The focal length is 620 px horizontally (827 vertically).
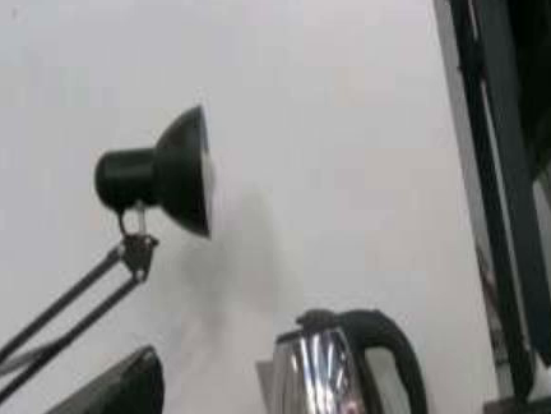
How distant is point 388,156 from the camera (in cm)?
89.9

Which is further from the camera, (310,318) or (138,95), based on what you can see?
(138,95)

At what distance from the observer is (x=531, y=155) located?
3.683 feet

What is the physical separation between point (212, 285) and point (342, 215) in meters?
0.211

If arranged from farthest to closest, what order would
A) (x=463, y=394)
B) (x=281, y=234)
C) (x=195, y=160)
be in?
1. (x=281, y=234)
2. (x=463, y=394)
3. (x=195, y=160)

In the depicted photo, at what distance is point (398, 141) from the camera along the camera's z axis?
897 millimetres

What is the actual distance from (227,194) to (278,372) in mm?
252

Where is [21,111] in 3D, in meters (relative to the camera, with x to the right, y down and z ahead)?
(-0.393, -0.108, 1.060)

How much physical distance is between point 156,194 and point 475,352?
45.5 centimetres

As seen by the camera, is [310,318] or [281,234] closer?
[310,318]

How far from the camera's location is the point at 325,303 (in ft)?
2.974

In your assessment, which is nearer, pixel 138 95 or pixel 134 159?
pixel 134 159

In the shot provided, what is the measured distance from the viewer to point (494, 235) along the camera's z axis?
1454 mm

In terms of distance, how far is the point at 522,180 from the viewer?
0.968 metres

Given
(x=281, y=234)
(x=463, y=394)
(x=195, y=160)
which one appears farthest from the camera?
(x=281, y=234)

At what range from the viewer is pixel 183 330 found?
0.961 meters

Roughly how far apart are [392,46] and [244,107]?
9.03 inches

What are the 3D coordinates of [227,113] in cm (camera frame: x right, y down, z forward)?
(-6.7, -10.3, 97.0)

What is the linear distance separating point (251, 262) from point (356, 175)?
0.598 ft

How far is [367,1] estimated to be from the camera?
0.927 m

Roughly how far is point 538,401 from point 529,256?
268mm

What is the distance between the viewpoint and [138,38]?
40.08 inches

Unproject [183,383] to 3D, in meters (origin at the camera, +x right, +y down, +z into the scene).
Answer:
(-0.136, 0.201, 0.955)
